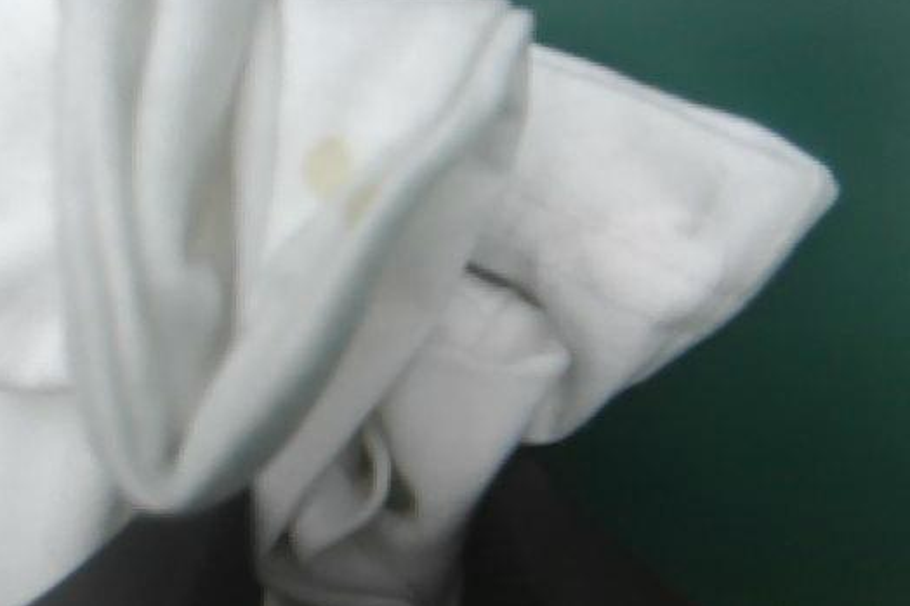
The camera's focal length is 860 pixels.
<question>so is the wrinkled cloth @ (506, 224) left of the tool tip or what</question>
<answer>No</answer>
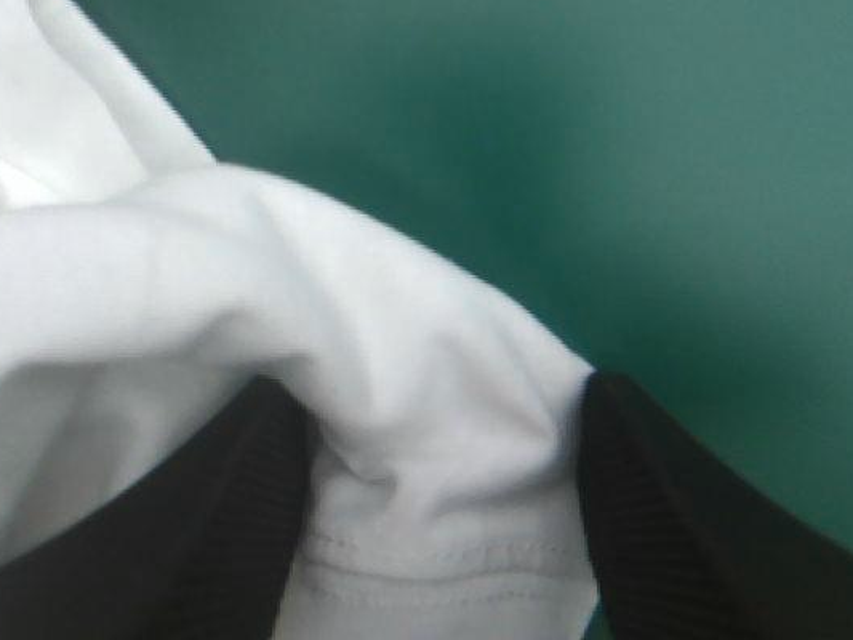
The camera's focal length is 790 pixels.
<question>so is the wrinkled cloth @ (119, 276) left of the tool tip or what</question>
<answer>Yes</answer>
